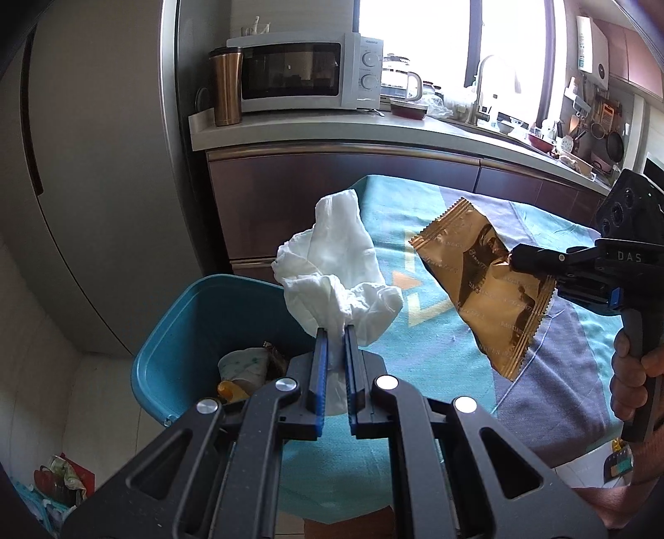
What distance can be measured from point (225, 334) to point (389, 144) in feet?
1.752

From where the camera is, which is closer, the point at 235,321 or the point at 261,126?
the point at 235,321

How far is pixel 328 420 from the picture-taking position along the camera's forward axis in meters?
0.144

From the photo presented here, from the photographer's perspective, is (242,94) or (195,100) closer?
(195,100)

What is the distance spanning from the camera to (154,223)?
0.472 m

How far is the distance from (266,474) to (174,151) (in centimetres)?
55.2

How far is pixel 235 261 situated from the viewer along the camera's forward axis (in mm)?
705

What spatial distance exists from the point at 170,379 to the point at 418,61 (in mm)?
1486

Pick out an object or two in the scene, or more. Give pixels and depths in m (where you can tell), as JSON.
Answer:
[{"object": "crumpled white tissue", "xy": [336, 269]}, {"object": "teal trash bin", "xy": [178, 327], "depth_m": 0.272}, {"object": "dark cabinet", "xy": [315, 195]}, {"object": "grey fridge", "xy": [95, 178]}, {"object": "gold foil snack wrapper", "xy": [485, 286], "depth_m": 0.146}, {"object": "microwave", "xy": [303, 76], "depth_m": 0.557}]

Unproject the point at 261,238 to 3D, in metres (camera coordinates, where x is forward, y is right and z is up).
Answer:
(0.668, -0.195, 0.081)

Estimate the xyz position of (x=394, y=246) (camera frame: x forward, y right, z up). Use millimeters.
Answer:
(286, 70, 25)

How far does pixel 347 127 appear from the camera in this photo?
50.5cm

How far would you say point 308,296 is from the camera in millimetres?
127

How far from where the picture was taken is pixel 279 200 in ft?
1.975

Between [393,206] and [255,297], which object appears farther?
[393,206]

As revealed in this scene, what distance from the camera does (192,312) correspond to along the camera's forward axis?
0.295 metres

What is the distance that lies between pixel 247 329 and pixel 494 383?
0.318 metres

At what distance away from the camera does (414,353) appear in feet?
0.605
